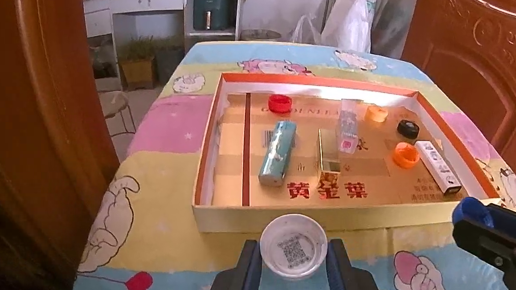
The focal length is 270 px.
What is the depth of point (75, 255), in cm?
16.4
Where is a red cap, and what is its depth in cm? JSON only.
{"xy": [279, 103], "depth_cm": 32.8}
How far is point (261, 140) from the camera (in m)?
0.286
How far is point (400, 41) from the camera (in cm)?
136.7
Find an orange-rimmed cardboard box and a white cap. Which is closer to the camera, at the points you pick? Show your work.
Orange-rimmed cardboard box: pixel (373, 194), depth ~ 25.6 cm
White cap: pixel (293, 242), depth ~ 12.5 cm
Compare the depths: 12.5 < 25.6
Closer: white cap
